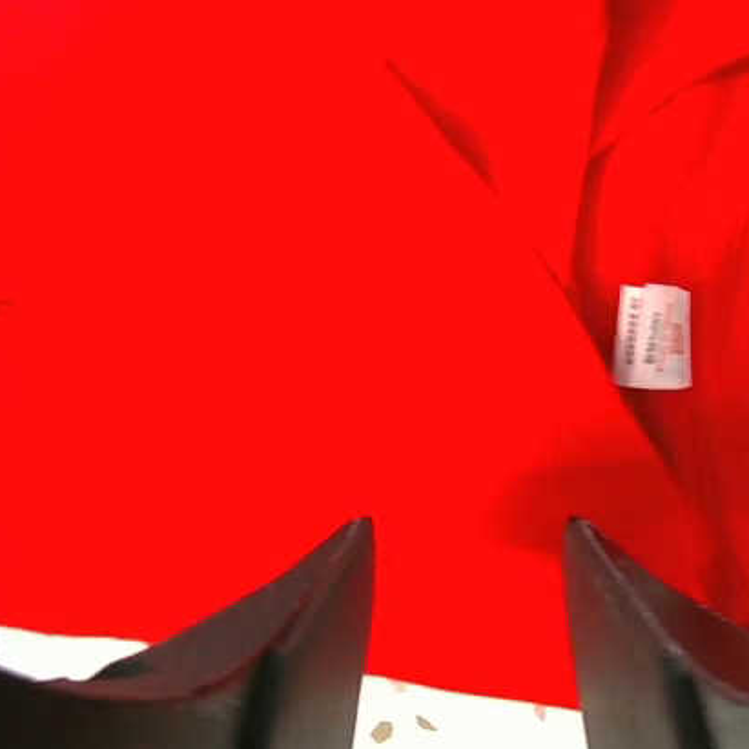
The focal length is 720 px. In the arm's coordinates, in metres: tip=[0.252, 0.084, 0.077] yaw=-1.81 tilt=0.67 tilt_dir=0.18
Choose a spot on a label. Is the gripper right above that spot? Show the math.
Label: pixel (651, 345)
Going straight down, the gripper lands at: (538, 453)
Gap right in the image ≈ 0.031 m
Gap up in the image ≈ 0.032 m
Image right, in the arm's axes = (cos(yaw), sin(yaw)) = (cos(-1.81), sin(-1.81)) = (-0.237, -0.972)
Image up, in the arm's axes = (-sin(yaw), cos(yaw)) = (0.972, -0.237)
Move = gap right · image right + gap up · image up = 0.031 · (-0.237, -0.972) + 0.032 · (0.972, -0.237) = (0.024, -0.038) m
Goal = tip + move = (0.252, 0.084) + (0.024, -0.038) = (0.276, 0.046) m
Distance to move = √(0.024² + (-0.038)²) = 0.045 m
Lined up (within 0.02 m)? 0.045 ≥ 0.02, so no
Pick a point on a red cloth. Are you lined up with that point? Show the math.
Red cloth: pixel (230, 277)
Going straight down, the gripper lands at: (538, 453)
Gap right in the image ≈ -0.096 m
Gap up in the image ≈ 0.049 m
Image right, in the arm's axes = (cos(yaw), sin(yaw)) = (cos(-1.81), sin(-1.81)) = (-0.237, -0.972)
Image up, in the arm's axes = (-sin(yaw), cos(yaw)) = (0.972, -0.237)
Move = gap right · image right + gap up · image up = -0.096 · (-0.237, -0.972) + 0.049 · (0.972, -0.237) = (0.070, 0.082) m
Goal = tip + move = (0.252, 0.084) + (0.070, 0.082) = (0.322, 0.166) m
Distance to move = √(0.070² + 0.082²) = 0.108 m
Lined up (within 0.02 m)? 0.108 ≥ 0.02, so no
